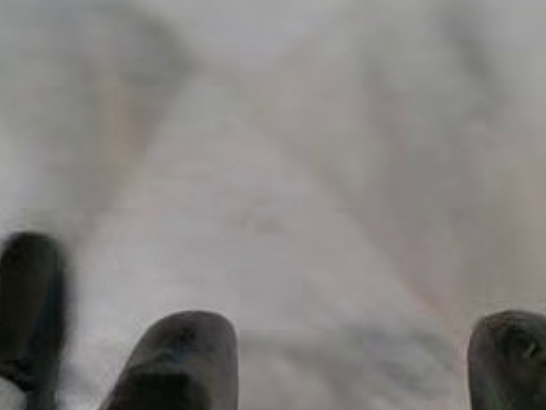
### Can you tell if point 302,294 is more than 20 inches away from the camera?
yep

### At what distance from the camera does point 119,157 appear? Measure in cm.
68.2 centimeters

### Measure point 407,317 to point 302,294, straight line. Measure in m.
0.089 meters

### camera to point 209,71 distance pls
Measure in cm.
69.0 centimeters

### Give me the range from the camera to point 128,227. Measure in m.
0.669 meters

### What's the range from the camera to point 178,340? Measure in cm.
8.3 centimeters

